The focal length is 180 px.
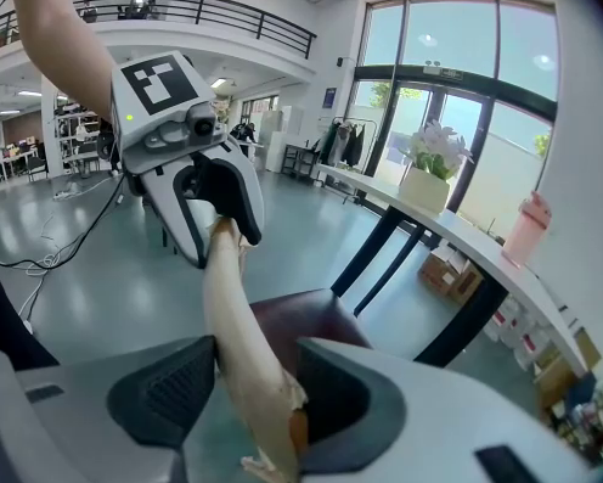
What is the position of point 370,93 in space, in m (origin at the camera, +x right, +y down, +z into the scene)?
(1.519, -2.948, 3.152)

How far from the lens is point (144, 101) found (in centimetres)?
8.7

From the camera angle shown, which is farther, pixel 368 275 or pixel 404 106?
pixel 404 106

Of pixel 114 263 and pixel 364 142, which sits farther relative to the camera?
pixel 364 142

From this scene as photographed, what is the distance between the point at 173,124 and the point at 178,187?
58 millimetres

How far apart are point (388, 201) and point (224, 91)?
717.3 centimetres

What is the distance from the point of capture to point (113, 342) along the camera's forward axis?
1.502 feet

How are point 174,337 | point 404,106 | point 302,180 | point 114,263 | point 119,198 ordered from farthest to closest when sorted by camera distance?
point 302,180
point 404,106
point 119,198
point 114,263
point 174,337

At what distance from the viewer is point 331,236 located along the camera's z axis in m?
2.07

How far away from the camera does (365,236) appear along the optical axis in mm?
2412

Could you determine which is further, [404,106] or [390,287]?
[404,106]

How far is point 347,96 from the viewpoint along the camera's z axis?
341.4 centimetres

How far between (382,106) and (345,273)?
12.727 ft

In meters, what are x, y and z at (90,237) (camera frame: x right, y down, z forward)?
(-1.616, -0.051, 0.832)

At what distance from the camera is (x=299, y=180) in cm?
441.7

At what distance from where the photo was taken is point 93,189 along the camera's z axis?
145.8cm

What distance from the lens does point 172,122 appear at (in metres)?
0.12

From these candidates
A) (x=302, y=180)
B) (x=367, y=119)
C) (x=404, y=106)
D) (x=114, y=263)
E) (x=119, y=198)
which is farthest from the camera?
(x=302, y=180)

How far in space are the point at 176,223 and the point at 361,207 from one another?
3.94 meters

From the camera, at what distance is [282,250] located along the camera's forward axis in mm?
1538

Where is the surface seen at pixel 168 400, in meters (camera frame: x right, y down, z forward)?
(-0.054, 0.071, 0.049)

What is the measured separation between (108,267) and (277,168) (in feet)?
14.95
